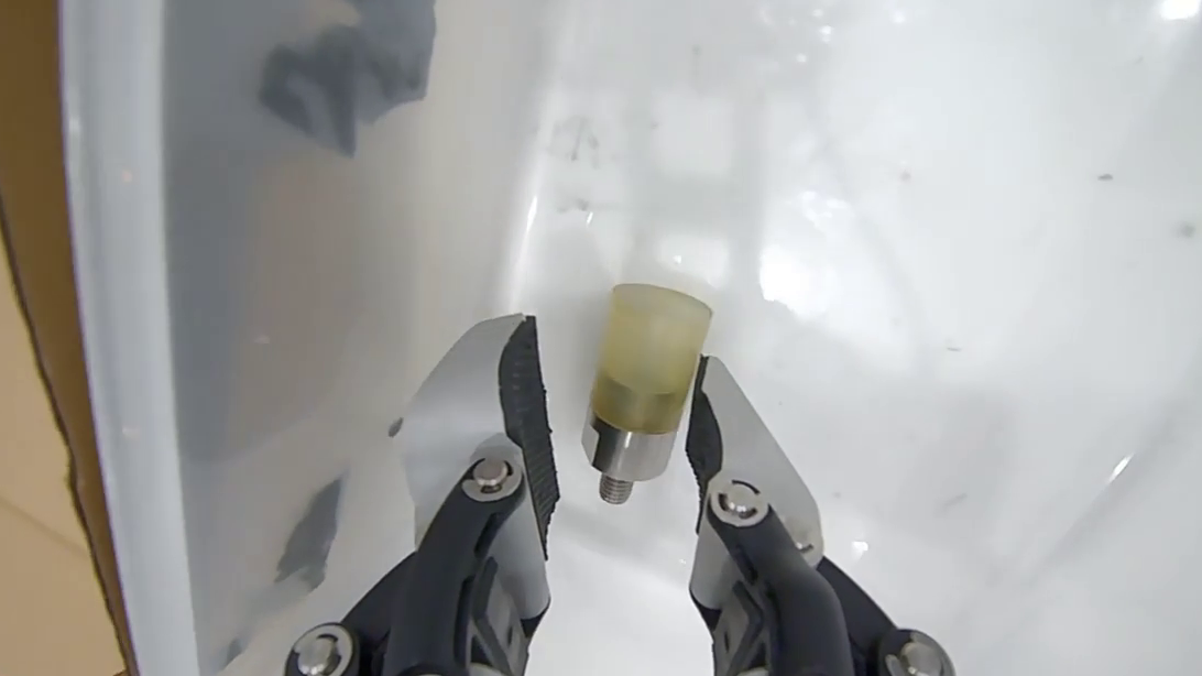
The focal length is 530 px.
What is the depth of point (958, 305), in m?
0.12
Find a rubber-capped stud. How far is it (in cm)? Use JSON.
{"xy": [644, 395], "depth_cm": 12.6}
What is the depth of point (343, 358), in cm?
10.4
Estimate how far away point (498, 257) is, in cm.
14.2
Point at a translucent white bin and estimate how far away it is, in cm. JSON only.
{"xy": [127, 329], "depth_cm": 6.4}
